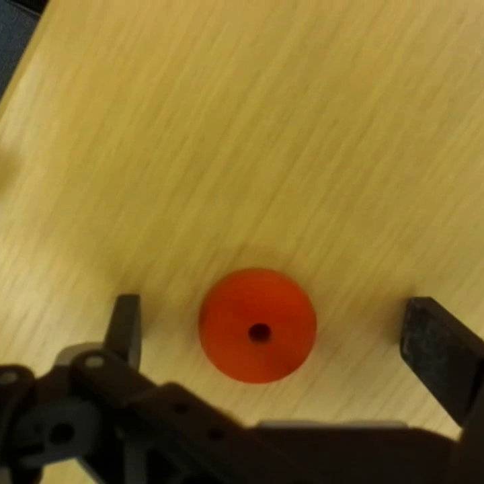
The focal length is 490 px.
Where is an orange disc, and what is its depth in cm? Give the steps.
Location: (257, 314)
Endpoints: (199, 325), (315, 325)
Span in the image = 315 - 199 = 116 px
Physical span ≈ 3.6 cm
Distance from the camera = focal length * physical span / span in the image = 490 * 3.6 / 116 = 15.2 cm
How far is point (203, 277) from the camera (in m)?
0.16
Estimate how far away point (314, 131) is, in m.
0.15
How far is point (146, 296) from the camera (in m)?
0.16
